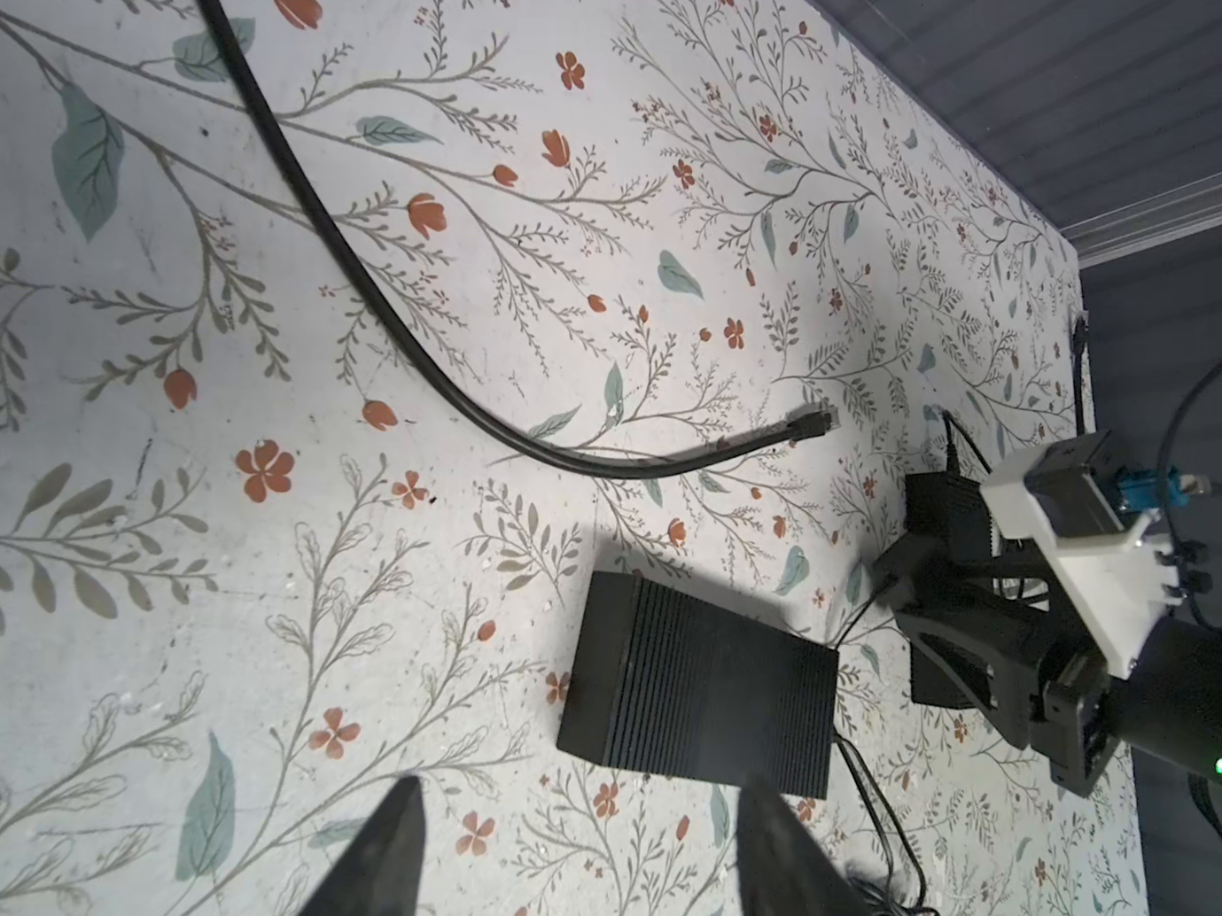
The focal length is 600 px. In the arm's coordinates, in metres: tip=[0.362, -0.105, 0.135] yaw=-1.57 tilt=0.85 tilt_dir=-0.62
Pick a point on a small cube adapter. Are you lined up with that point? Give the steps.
Small cube adapter: at (699, 694)
Where the gripper would land if it went straight down: (360, 701)
Error right in the image ≈ 0.128 m
Error up in the image ≈ -0.005 m
Image right, in the arm's axes = (cos(yaw), sin(yaw)) = (cos(-1.57), sin(-1.57)) = (0.001, -1.000)
Image up, in the arm's axes = (-sin(yaw), cos(yaw)) = (1.000, 0.001)
Move = error right × image right + error up × image up = 0.128 × (0.001, -1.000) + (-0.005) × (1.000, 0.001) = (-0.005, -0.128) m
Target = tip + move = (0.362, -0.105) + (-0.005, -0.128) = (0.357, -0.233) m
Length of the move = √((-0.005)² + (-0.128)²) = 0.128 m
Lined up (within 0.02 m)? 0.128 ≥ 0.02, so no
